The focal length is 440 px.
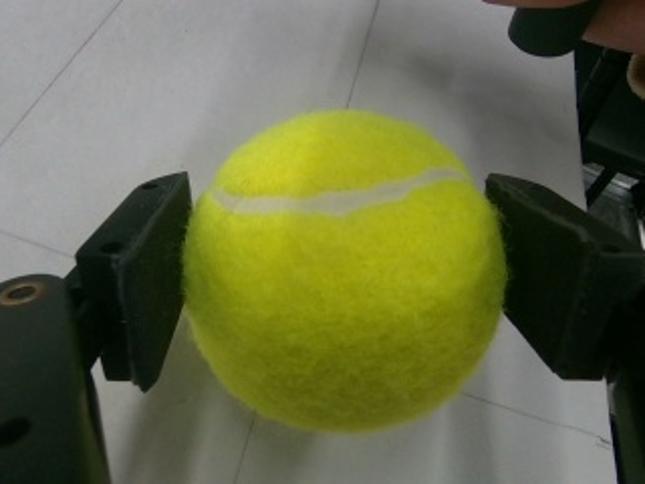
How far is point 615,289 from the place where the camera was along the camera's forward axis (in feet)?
0.235

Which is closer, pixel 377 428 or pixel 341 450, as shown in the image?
pixel 377 428

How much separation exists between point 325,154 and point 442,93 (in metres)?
0.148

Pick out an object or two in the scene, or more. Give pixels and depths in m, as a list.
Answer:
- tennis ball (343, 267): 0.057 m

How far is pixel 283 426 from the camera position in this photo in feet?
0.356

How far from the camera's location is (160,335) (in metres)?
0.079

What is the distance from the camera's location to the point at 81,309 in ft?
0.221

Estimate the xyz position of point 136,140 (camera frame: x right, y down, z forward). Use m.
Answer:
(-0.059, -0.032, 0.135)

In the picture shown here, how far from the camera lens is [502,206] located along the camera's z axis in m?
0.095

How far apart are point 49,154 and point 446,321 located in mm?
121

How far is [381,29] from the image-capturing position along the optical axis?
0.202 meters

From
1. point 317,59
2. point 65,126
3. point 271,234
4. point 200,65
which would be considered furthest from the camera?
point 317,59

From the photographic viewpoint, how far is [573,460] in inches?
5.05

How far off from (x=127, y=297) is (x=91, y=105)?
96 millimetres

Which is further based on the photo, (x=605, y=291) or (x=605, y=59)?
(x=605, y=59)

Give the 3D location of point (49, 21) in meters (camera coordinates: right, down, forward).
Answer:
(-0.095, -0.077, 0.147)

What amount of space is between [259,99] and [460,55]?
0.359 feet

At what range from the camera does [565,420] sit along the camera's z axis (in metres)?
0.134
